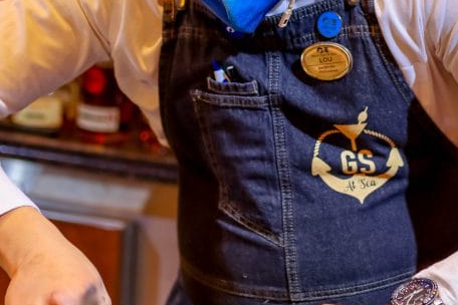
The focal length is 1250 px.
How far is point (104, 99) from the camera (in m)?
2.729
